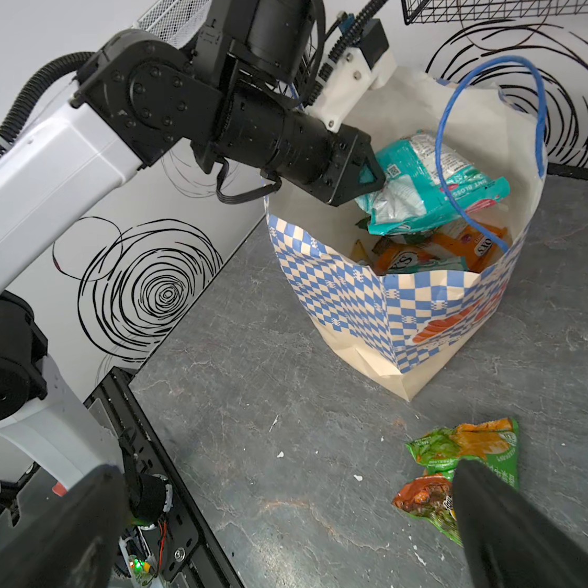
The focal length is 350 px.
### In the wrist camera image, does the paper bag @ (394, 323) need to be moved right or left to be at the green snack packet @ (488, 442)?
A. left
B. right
B

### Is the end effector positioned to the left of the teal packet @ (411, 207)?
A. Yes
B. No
A

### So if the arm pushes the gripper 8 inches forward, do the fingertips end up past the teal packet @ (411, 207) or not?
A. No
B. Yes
A

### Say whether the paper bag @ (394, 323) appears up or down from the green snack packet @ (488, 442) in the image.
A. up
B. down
A

